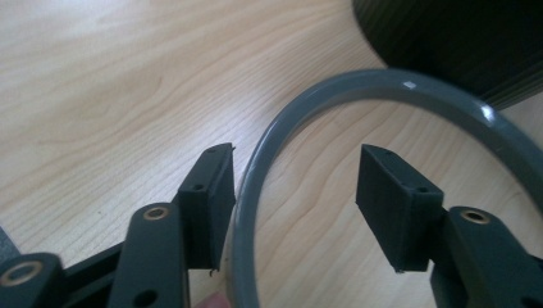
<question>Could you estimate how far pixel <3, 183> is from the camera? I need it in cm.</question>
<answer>13.8 centimetres</answer>
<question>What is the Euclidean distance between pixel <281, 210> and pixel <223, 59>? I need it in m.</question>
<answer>0.115 metres</answer>
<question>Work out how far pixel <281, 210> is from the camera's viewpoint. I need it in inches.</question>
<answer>6.5 inches</answer>
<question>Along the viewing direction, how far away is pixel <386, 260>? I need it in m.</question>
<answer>0.168 metres</answer>
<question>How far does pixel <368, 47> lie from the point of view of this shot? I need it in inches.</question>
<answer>9.5 inches</answer>
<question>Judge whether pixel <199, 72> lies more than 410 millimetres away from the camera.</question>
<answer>nope</answer>
